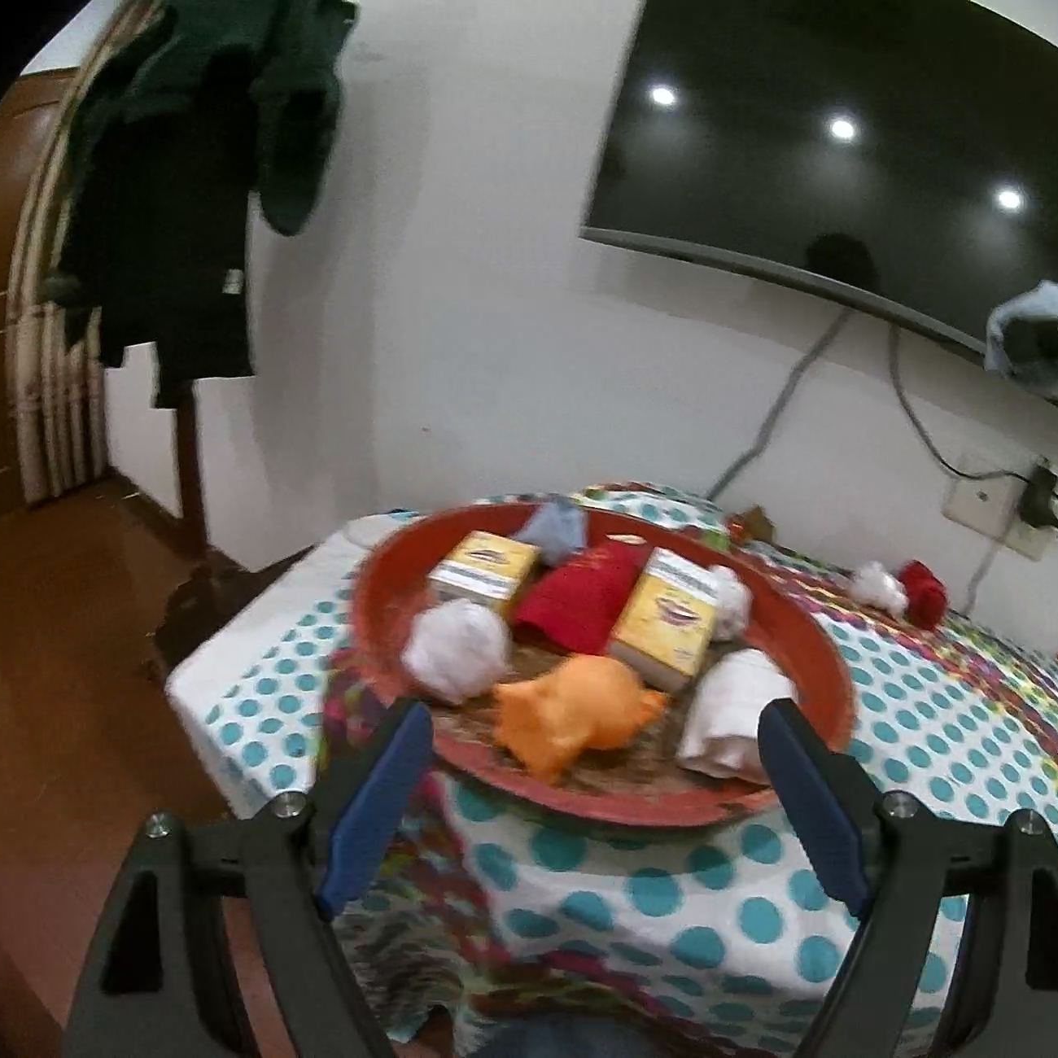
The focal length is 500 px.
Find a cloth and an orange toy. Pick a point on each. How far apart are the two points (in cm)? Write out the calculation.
Cloth: pixel (721, 736), depth ≈ 22.7 cm
Orange toy: pixel (590, 703), depth ≈ 22.5 cm
Difference in the image plane ≈ 6.7 cm
Depth difference = 22.7 - 22.5 = 0.2 cm
Total distance = sqrt(difference in the image plane^2 + depth difference^2) = sqrt(6.7^2 + 0.2^2) = 6.7 cm
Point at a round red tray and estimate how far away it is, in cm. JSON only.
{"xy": [391, 582], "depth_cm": 31.8}
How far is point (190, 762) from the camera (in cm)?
69.3
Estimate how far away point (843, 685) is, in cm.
28.3
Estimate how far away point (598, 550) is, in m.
0.357
